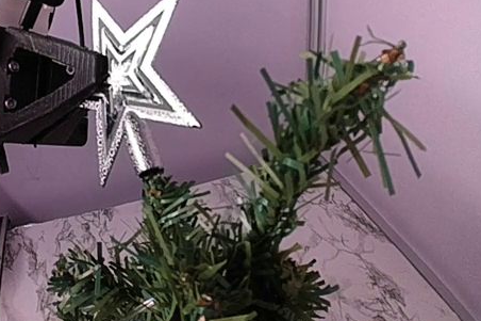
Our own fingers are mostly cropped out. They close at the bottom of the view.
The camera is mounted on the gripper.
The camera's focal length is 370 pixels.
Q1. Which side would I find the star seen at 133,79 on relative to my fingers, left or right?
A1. Left

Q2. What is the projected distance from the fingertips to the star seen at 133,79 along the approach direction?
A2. About 0.084 m

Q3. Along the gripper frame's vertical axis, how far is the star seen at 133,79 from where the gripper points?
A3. Up: 0.039 m

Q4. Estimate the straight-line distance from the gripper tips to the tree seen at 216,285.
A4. About 0.016 m

